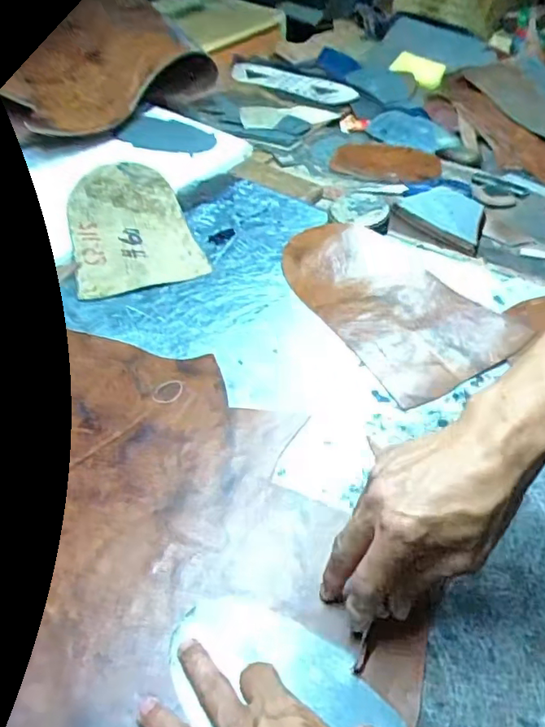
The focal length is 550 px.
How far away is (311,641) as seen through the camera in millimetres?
361

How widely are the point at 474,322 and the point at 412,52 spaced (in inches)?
32.88

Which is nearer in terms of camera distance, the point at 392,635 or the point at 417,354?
the point at 392,635

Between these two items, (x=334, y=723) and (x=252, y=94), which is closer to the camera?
(x=334, y=723)

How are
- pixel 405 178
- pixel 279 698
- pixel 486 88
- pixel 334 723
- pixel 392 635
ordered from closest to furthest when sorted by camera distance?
pixel 279 698 → pixel 334 723 → pixel 392 635 → pixel 405 178 → pixel 486 88

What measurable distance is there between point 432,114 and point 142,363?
2.699 feet

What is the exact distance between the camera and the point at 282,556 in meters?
0.403

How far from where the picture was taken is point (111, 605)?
1.245 ft

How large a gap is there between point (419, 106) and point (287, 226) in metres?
0.538

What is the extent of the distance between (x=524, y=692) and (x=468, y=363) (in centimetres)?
28.0

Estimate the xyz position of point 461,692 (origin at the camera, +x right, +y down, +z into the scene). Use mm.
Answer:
(116, 202, 338)

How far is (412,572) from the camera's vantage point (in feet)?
1.050

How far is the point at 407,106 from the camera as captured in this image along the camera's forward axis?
3.442ft

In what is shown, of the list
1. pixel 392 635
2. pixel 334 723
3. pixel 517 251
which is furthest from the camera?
pixel 517 251

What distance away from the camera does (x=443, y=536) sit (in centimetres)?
30.9

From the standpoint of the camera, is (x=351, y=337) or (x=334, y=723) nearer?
(x=334, y=723)

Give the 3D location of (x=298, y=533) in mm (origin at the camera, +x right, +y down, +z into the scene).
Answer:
(19, 129, 415)

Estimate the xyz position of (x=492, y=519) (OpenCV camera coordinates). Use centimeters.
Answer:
(12.3, 8.7, 30.6)

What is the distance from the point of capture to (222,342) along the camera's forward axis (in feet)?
1.845

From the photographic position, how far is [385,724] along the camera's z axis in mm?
326

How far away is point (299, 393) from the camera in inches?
20.12

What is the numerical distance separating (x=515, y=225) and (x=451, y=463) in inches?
20.96

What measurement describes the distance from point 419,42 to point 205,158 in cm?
63.8
